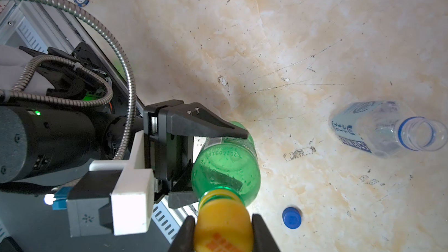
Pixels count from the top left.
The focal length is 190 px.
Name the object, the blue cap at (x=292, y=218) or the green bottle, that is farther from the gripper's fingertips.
the blue cap
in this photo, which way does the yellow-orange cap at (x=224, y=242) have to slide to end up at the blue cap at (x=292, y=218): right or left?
right
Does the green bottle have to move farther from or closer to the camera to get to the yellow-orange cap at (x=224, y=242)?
closer
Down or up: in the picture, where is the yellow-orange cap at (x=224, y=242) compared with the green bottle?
down
